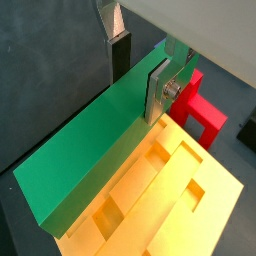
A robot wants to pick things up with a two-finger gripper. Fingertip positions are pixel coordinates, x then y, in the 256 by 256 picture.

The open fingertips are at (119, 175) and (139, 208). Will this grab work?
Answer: Yes

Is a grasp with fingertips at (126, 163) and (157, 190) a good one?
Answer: Yes

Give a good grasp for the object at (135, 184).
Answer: [[121, 169], [147, 203]]

